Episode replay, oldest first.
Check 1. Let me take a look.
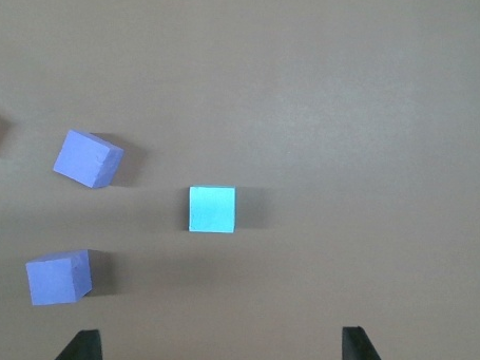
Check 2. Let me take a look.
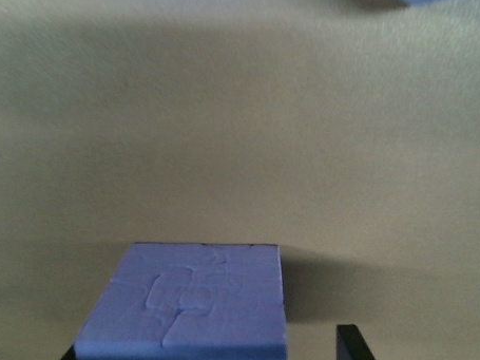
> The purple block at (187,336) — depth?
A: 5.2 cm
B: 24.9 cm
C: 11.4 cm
C
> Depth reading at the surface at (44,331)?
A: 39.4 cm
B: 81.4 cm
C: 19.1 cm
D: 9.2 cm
C
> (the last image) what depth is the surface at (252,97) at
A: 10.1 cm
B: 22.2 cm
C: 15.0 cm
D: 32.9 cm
C
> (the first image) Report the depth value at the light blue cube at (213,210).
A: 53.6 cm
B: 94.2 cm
A
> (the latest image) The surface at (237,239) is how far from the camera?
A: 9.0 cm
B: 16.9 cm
B
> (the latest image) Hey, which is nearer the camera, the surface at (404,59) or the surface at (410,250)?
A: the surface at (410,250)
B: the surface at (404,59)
B
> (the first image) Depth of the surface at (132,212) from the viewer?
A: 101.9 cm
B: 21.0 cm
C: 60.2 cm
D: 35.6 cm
C
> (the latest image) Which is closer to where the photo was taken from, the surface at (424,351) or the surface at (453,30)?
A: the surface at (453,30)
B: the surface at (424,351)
A
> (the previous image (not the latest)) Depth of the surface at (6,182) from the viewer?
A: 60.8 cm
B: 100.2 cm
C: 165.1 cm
A
